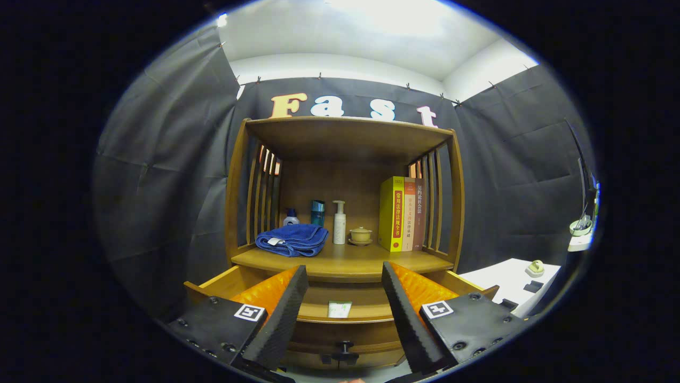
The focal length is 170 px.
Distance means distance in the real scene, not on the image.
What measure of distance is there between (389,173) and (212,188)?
108.6cm

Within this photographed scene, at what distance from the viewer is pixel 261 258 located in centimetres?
38.2

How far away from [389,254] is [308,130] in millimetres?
492

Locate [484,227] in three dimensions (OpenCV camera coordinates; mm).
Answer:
(1187, 322, 1032)

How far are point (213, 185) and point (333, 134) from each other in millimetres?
953

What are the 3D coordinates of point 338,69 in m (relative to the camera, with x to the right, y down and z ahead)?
(-0.027, -1.617, 1.523)

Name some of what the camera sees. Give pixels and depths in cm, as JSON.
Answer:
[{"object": "countertop", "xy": [345, 262], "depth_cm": 42.8}, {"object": "small packet", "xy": [339, 309], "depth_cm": 30.6}, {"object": "wooden cabinet", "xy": [345, 212], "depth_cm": 73.9}]

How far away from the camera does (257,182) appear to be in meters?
0.532

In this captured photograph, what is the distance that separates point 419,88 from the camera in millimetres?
1505

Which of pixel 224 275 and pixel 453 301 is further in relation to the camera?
pixel 224 275

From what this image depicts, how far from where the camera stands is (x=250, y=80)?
1.326m

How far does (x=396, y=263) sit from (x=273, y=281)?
388 millimetres

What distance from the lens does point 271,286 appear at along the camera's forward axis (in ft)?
0.324

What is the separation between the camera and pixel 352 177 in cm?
77.5

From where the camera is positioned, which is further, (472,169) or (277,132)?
(472,169)

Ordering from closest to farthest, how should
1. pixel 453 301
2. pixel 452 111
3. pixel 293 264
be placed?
pixel 453 301, pixel 293 264, pixel 452 111

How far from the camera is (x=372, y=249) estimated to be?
586mm

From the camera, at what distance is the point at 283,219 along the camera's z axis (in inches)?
28.46
